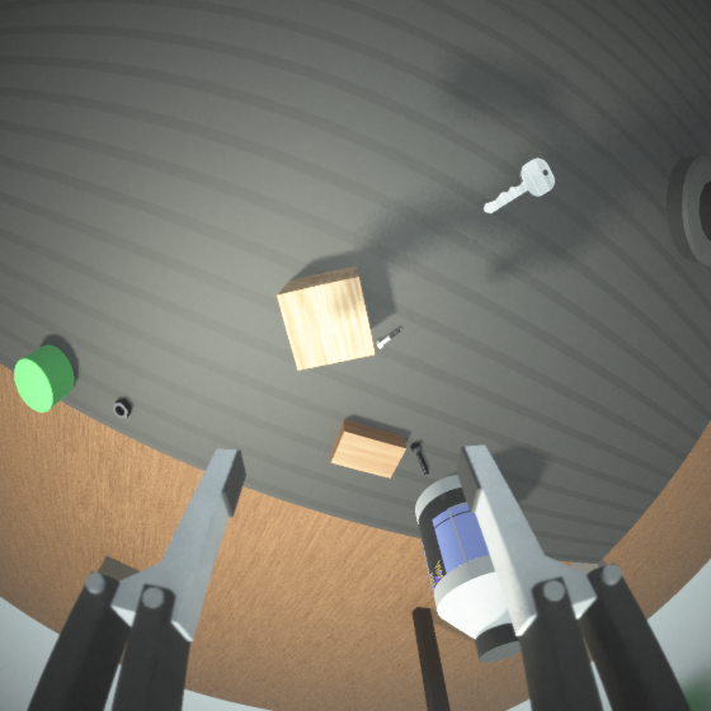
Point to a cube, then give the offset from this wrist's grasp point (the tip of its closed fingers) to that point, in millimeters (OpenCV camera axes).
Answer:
[326,318], offset (-13, -50, 72)

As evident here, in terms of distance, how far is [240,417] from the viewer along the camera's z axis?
24.1cm

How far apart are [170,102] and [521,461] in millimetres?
353

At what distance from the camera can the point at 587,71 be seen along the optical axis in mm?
159

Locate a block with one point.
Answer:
(367, 448)

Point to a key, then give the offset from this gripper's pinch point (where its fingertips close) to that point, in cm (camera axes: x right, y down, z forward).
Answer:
(528, 184), offset (10.5, -13.4, 8.3)

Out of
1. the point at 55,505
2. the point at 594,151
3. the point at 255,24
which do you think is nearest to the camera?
the point at 255,24

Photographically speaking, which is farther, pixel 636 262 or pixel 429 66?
pixel 636 262

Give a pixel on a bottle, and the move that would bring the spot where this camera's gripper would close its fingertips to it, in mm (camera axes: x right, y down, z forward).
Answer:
(464, 570), offset (66, 97, 83)

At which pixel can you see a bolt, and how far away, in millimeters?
(387, 338), 220 millimeters

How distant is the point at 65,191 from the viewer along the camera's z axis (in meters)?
0.177

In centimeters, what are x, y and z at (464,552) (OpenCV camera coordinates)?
(6.7, 12.2, 19.9)

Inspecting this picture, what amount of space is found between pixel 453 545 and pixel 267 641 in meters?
2.484

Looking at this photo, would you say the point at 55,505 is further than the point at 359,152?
Yes

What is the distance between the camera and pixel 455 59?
0.162 metres

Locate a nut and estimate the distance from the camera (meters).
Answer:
(119, 410), 0.234 meters

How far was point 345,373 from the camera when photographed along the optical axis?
23.2cm

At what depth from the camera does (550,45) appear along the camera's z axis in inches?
6.05

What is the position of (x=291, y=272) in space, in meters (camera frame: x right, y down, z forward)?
(-0.037, -0.048, 0.207)

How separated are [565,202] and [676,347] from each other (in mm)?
175

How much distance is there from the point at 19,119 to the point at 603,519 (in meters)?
0.644

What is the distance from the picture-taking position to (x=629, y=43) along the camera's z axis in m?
0.145

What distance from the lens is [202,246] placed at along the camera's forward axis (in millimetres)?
199
